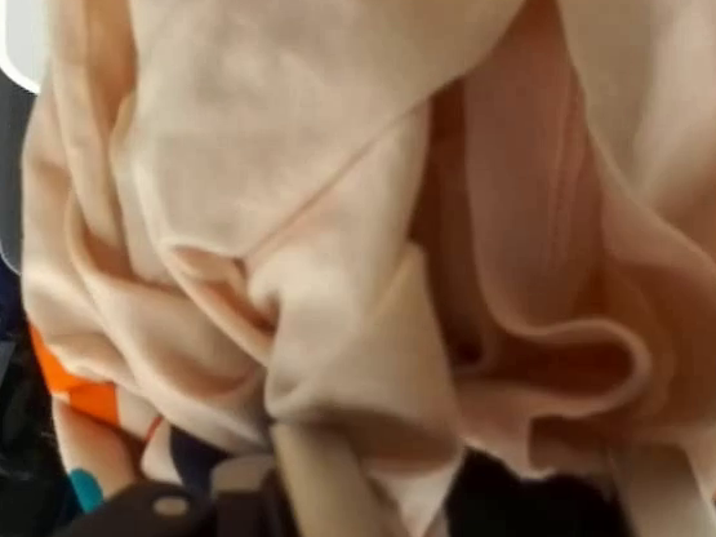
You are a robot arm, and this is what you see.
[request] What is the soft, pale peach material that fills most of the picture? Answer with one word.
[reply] Cloth
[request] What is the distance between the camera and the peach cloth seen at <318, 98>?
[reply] 121 mm.
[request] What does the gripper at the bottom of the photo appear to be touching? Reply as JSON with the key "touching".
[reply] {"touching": "peach cloth"}
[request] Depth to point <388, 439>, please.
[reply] 122 mm.
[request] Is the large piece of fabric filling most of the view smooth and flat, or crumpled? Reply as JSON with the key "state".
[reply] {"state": "crumpled"}
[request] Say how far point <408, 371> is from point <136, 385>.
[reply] 43 mm.
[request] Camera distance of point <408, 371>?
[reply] 122 mm.
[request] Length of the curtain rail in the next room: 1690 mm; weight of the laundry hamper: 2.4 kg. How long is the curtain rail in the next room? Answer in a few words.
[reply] 1690 mm long
